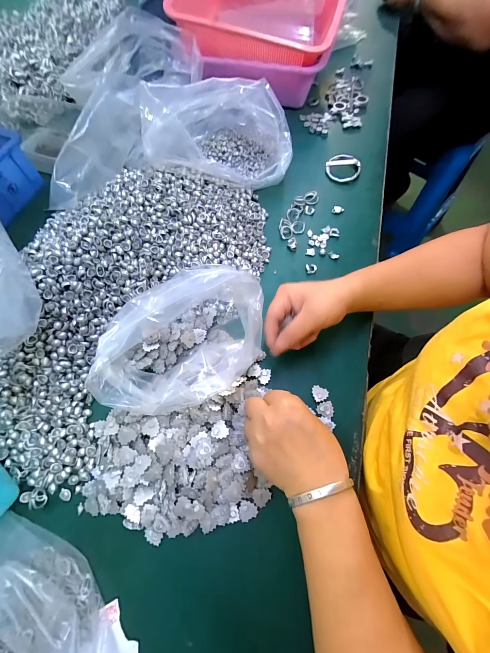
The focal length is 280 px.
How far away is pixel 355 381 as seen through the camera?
34.7cm

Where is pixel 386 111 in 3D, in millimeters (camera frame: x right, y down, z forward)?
(267, -405, 520)

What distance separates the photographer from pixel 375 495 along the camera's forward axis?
0.281m

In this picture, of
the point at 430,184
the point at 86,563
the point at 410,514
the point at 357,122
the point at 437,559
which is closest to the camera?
the point at 437,559

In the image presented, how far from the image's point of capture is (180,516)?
10.93 inches

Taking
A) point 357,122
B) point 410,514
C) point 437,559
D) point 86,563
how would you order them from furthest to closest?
point 357,122, point 86,563, point 410,514, point 437,559

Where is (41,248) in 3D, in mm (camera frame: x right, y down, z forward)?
(-271, -104, 366)

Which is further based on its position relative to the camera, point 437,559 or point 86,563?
point 86,563

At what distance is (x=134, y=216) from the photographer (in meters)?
0.394

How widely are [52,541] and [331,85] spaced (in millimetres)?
854

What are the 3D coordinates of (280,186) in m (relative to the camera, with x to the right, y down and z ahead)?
(0.062, -0.247, 0.483)

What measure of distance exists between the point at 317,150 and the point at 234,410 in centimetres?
48.2

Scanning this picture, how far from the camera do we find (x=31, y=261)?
1.171 ft

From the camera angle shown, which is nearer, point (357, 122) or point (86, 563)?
point (86, 563)

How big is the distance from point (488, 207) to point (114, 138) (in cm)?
152.7

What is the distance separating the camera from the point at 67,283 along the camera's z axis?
1.136 ft

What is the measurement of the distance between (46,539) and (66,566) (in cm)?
3.6

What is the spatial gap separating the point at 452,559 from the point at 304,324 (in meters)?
0.204

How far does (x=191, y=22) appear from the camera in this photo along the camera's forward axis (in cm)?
46.3

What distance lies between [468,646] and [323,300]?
0.254 m

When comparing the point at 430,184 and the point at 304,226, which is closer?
the point at 304,226

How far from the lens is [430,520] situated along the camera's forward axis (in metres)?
0.188

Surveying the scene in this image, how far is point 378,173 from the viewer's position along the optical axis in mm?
477
